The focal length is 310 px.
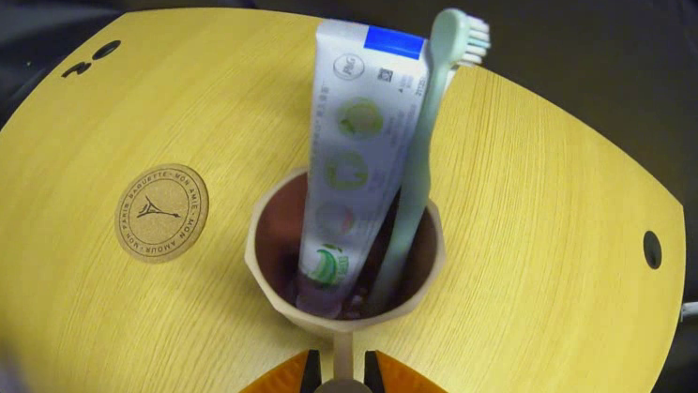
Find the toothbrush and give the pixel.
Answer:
(420, 147)

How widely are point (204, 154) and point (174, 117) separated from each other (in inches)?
2.70

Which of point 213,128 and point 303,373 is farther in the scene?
point 213,128

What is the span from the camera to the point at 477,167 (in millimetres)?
256

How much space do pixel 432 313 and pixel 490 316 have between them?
5.1 centimetres

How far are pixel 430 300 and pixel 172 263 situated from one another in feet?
0.65

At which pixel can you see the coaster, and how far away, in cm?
(161, 212), 21.2 cm

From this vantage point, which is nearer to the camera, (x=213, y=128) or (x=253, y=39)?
(x=213, y=128)

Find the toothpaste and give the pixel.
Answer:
[356,157]

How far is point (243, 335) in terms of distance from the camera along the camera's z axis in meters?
0.18

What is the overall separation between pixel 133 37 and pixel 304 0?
278 mm

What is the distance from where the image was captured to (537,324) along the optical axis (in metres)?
0.20

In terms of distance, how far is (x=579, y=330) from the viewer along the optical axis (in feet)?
0.64

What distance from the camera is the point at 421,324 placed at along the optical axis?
19.4cm

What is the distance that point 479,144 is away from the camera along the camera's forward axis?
0.27 metres

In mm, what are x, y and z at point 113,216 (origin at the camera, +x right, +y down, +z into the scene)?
(-206, 14, 206)

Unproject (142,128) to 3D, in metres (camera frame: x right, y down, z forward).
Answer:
(-0.206, -0.083, 0.246)

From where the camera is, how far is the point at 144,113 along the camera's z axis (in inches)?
10.02

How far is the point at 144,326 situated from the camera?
171 mm

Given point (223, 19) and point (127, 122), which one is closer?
point (127, 122)
